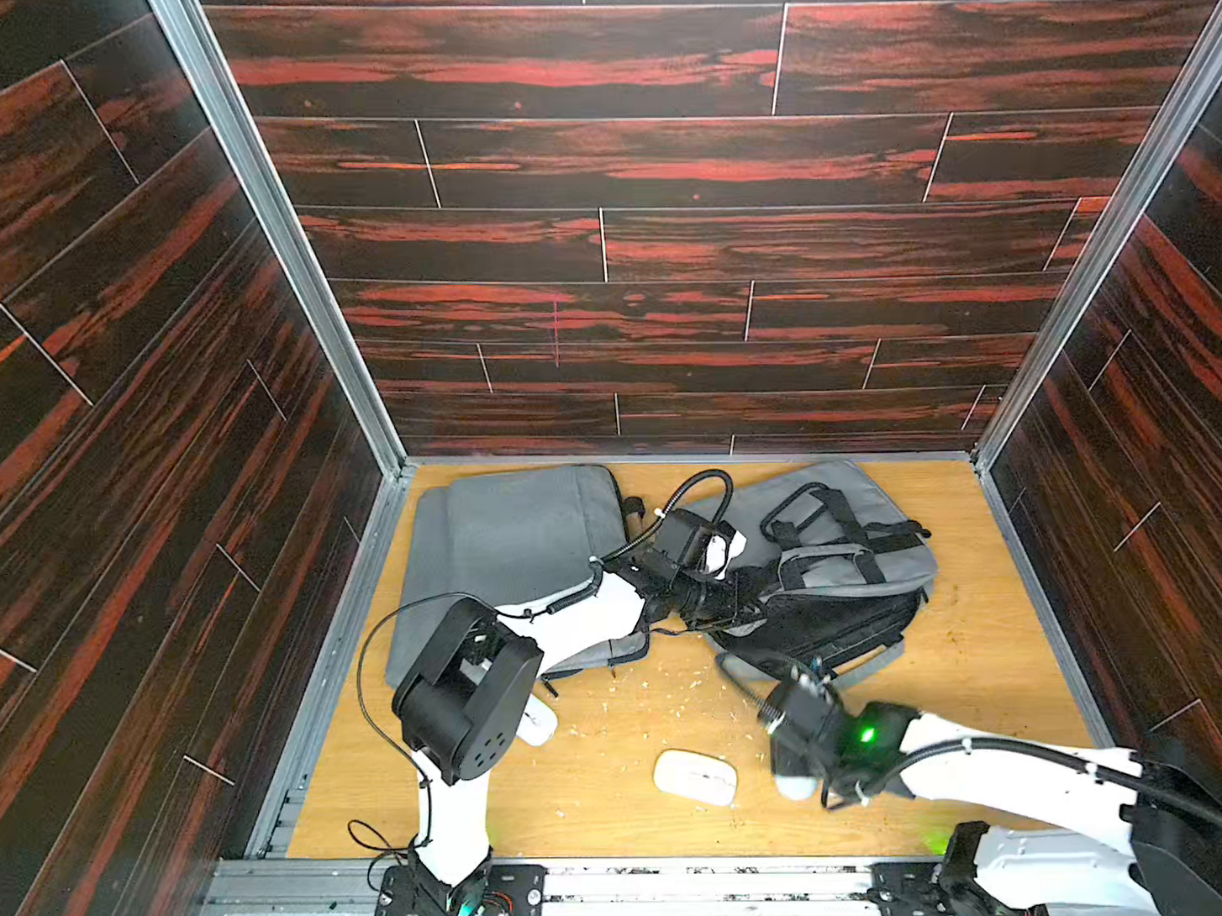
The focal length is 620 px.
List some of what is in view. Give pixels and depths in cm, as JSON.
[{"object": "front aluminium rail", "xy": [829, 902], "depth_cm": 76.3}]
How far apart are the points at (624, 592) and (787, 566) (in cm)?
32.8
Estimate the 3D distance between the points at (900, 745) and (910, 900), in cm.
31.2
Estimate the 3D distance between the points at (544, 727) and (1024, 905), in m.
0.59
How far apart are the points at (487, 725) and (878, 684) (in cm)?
65.0
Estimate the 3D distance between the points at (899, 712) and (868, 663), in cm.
34.9
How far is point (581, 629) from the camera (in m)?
0.58
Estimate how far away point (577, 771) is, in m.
0.85
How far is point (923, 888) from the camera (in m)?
0.75
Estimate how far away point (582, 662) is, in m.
0.90
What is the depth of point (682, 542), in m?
0.72
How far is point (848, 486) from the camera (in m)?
1.10
